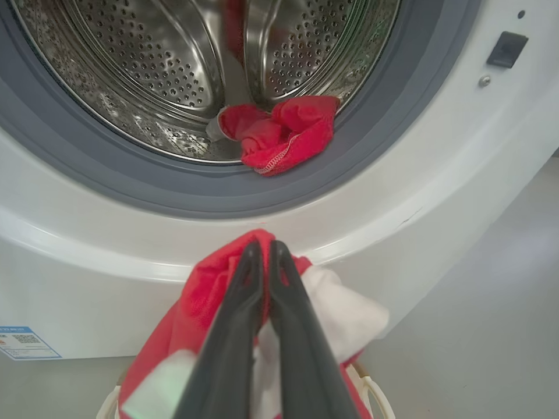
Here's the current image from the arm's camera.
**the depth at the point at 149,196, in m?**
~0.249 m

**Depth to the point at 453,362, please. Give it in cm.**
~49.7 cm

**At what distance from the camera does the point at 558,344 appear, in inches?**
~21.8 in

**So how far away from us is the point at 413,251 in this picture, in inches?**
~12.6 in

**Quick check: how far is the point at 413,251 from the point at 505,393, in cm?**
~37.2 cm

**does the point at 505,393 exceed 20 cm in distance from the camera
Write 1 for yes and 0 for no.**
1

